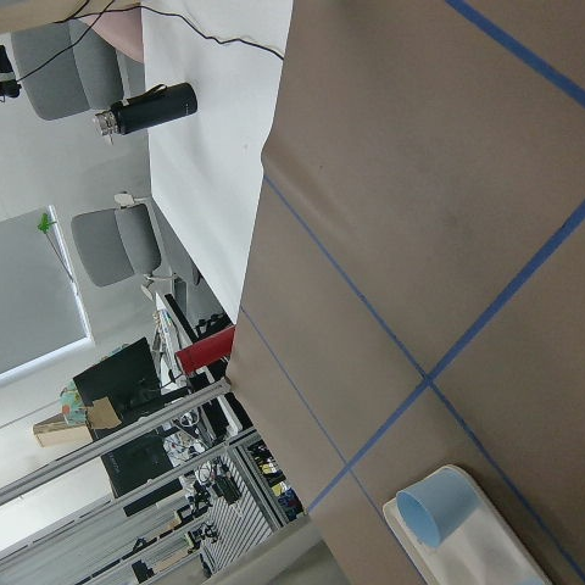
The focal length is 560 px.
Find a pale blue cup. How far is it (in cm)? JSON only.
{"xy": [434, 505], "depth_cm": 68.0}
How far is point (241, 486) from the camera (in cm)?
210.1
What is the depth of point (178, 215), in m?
1.711
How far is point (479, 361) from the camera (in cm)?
62.2
